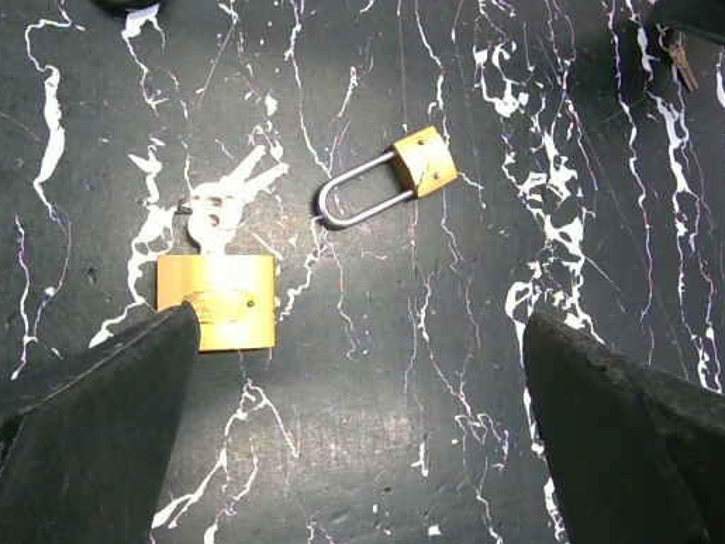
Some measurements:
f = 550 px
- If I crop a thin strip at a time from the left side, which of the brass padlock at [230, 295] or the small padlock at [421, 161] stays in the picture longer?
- The small padlock
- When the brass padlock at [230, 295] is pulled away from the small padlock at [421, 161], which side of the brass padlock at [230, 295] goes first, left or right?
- Left
